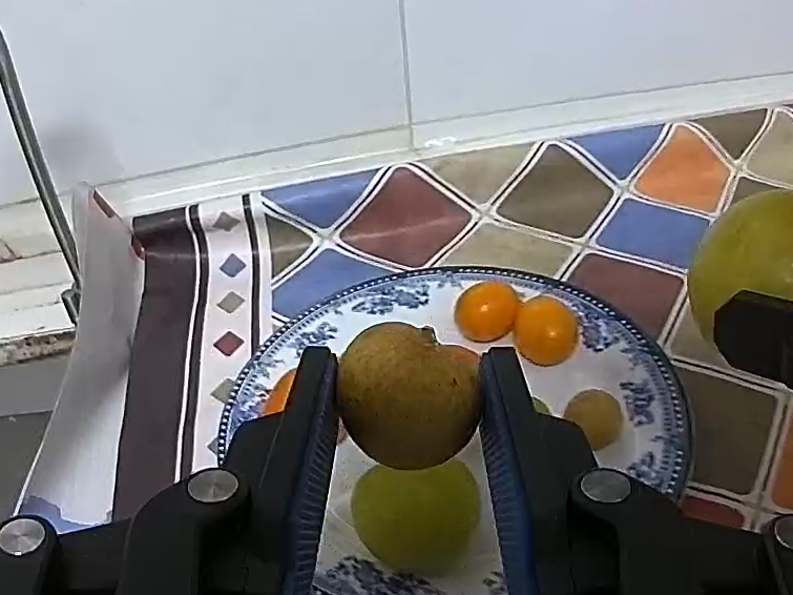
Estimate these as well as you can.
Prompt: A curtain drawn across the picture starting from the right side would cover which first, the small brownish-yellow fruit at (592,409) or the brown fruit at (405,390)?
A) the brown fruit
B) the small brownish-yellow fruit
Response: B

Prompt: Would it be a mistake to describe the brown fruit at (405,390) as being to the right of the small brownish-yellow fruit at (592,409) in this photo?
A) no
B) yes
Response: B

